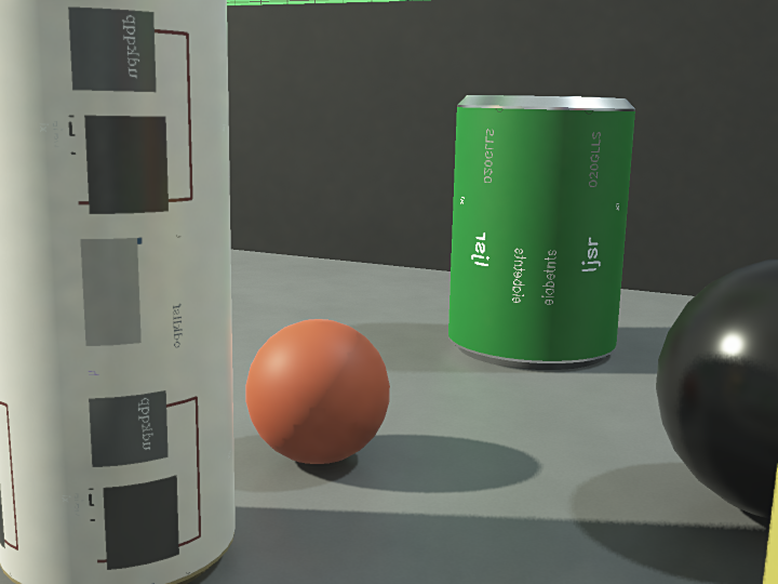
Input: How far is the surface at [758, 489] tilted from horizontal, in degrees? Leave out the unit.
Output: 61
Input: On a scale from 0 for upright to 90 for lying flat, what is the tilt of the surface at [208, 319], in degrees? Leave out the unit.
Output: 0
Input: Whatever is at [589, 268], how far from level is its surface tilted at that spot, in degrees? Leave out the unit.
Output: 90
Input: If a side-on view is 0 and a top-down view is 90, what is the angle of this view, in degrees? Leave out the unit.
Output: 12
